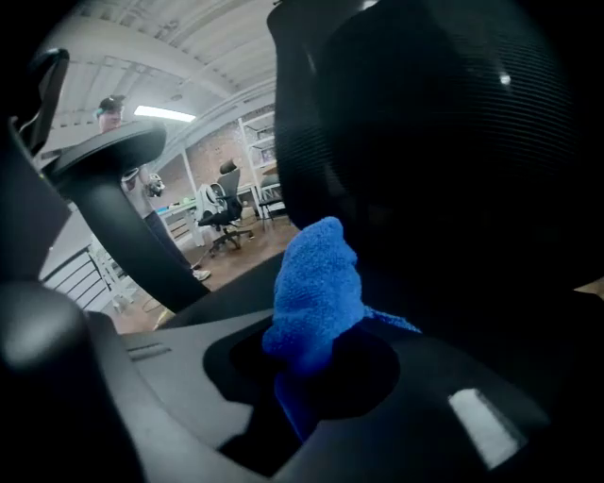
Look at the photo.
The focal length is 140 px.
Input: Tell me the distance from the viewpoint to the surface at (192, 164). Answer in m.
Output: 2.85 meters
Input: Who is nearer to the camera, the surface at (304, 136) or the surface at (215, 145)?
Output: the surface at (304, 136)
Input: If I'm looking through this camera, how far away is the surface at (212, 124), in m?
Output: 2.42 meters
